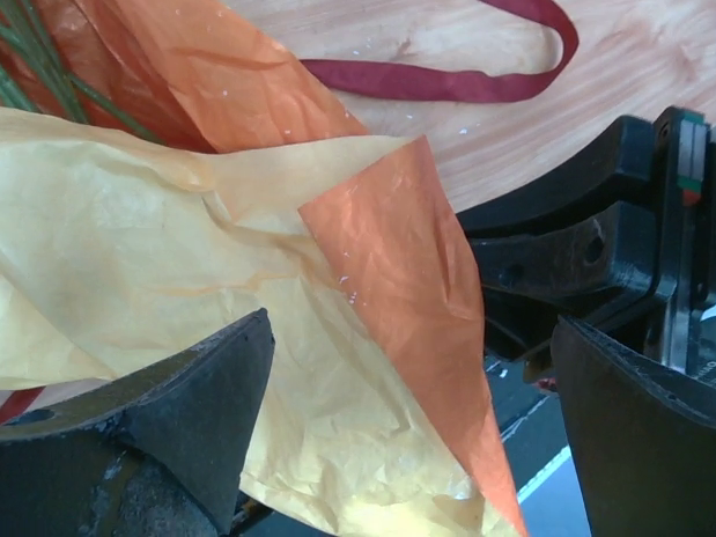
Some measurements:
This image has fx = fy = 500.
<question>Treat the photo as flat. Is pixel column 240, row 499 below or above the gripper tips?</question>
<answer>Below.</answer>
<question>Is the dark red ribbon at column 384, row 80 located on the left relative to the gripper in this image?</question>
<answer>Yes.</answer>
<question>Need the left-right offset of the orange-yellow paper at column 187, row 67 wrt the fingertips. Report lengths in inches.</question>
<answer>left by 3.0</answer>
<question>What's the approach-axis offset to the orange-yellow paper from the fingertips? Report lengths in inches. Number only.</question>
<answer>3.0</answer>
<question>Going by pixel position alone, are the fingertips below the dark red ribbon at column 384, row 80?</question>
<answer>Yes.</answer>
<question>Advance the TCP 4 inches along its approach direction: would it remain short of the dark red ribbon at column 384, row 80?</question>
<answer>Yes.</answer>
